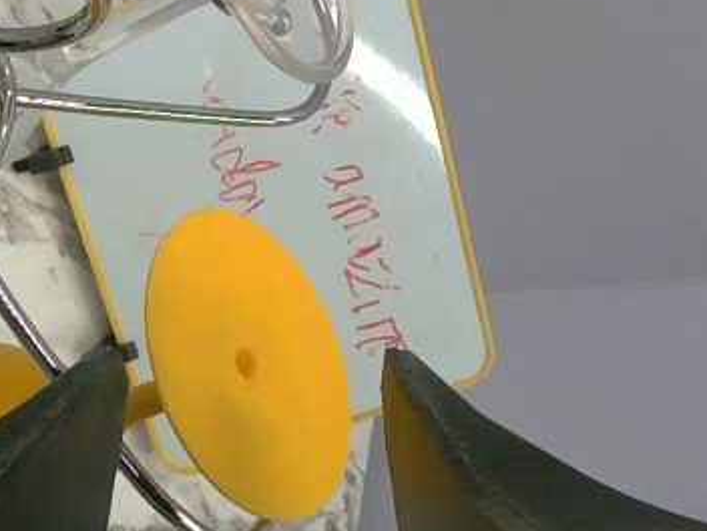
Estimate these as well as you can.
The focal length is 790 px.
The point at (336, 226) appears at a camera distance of 23.4 in.
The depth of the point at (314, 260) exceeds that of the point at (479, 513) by 20.4 in.
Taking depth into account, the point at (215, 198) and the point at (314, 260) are 3.5 in apart.
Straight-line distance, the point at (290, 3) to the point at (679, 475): 30.9 in.
